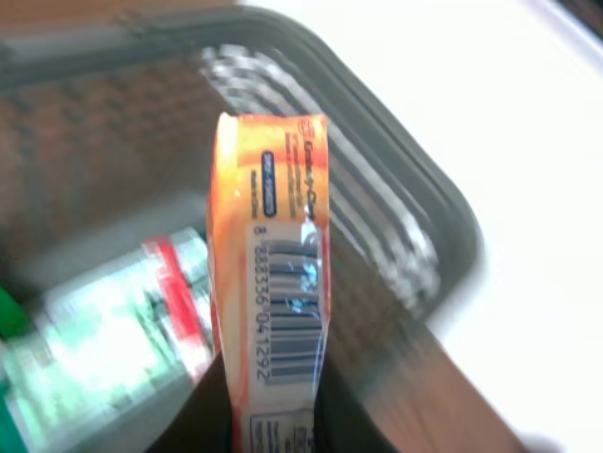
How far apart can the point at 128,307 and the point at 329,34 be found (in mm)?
423

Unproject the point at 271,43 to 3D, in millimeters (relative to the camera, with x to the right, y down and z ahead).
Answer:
(-28, -167, 370)

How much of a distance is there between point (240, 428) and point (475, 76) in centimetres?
47.5

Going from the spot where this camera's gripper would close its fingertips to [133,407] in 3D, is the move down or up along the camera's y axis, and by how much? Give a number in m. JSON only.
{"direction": "down", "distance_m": 0.135}

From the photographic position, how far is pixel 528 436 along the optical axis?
60.9cm

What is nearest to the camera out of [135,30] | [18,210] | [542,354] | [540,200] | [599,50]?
[135,30]

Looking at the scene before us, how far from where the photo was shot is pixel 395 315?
329 mm

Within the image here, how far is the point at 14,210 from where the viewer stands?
1.049 feet

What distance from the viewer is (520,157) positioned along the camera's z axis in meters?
0.463

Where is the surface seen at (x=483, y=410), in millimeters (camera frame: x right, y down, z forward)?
(264, 269, 617)

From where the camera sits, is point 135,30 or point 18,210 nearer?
point 135,30

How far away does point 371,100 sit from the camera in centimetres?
36.1

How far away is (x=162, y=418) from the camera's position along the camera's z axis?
37.9 centimetres

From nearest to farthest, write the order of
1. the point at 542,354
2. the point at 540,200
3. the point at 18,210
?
1. the point at 18,210
2. the point at 540,200
3. the point at 542,354

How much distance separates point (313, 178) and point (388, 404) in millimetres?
539

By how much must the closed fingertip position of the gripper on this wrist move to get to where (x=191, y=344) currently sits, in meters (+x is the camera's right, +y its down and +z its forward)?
(-0.104, 0.087, 0.317)

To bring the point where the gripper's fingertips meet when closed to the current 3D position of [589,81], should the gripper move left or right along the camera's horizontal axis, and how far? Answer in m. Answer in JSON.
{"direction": "right", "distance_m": 0.275}

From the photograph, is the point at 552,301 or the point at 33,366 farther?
the point at 552,301

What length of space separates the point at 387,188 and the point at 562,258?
249 mm

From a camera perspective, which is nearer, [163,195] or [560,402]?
[163,195]

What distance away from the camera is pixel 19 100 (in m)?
0.247

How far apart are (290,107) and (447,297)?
22.5cm

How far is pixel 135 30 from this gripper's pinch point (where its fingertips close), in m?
0.277

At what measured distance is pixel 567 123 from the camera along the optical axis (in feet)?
1.388

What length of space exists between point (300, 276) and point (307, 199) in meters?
0.015

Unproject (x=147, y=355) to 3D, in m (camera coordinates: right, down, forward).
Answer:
(-0.147, 0.123, 0.377)

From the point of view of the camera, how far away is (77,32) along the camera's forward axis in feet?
0.829
